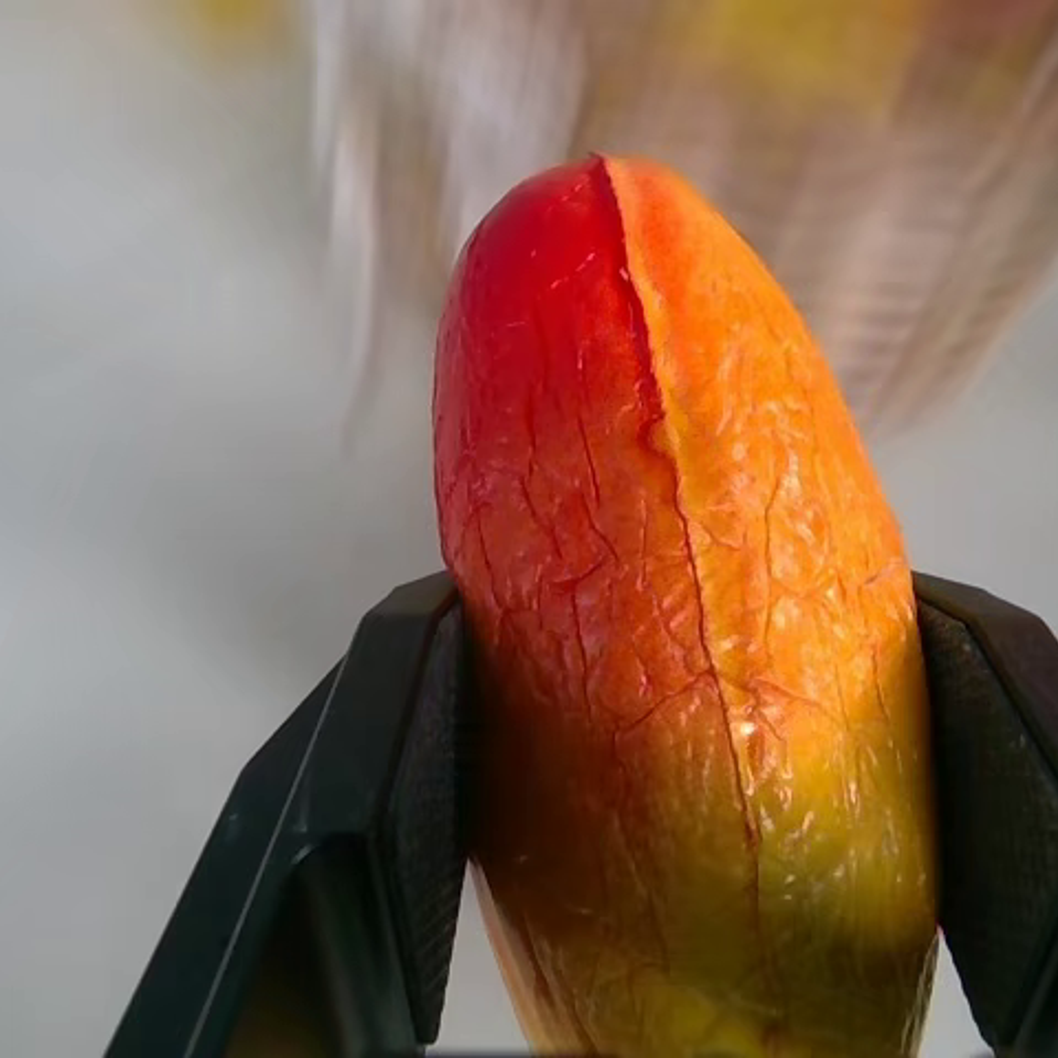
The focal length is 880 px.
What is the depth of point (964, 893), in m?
0.072
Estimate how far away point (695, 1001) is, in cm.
6.6
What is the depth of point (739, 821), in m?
0.064
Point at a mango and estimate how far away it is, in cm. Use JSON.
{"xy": [704, 843], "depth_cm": 6.5}
